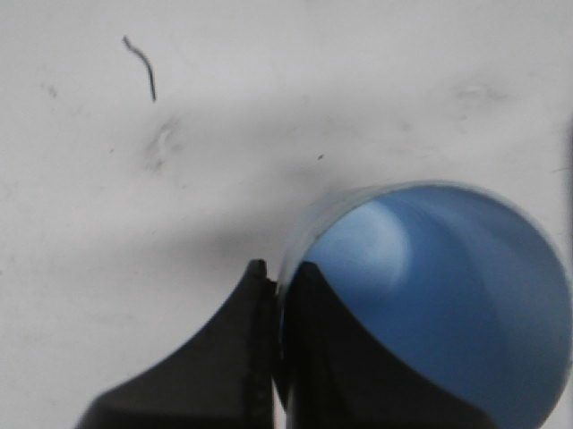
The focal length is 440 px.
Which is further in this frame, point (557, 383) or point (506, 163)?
point (506, 163)

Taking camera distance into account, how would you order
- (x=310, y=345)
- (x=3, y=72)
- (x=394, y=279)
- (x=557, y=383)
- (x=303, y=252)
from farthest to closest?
(x=3, y=72)
(x=394, y=279)
(x=303, y=252)
(x=557, y=383)
(x=310, y=345)

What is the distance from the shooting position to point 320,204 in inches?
9.34

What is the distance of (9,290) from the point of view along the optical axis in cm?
23.3

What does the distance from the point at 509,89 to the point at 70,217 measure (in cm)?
24.7

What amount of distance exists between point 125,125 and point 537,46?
227mm

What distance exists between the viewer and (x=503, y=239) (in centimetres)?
15.9

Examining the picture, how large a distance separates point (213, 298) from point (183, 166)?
7.4 cm

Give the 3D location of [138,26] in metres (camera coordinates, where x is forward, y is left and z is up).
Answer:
(0.230, 0.077, 0.088)

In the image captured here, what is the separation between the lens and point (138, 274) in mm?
237

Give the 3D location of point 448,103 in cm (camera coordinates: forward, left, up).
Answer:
(24.2, -8.9, 5.0)

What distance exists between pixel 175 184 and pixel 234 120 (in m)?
0.047

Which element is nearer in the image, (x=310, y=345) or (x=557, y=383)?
(x=310, y=345)

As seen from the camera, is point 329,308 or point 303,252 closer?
point 329,308

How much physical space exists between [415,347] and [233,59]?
16.5 centimetres

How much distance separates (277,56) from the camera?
235 mm

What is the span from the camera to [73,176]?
0.233m

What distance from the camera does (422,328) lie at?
171 mm

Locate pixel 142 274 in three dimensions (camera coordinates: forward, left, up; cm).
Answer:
(23.7, 7.8, -4.3)

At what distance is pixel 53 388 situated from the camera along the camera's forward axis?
0.237 m

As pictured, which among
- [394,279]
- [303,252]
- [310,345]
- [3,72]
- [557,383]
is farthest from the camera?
[3,72]

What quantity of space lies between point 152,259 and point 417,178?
0.151m

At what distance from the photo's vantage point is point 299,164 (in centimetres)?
23.9
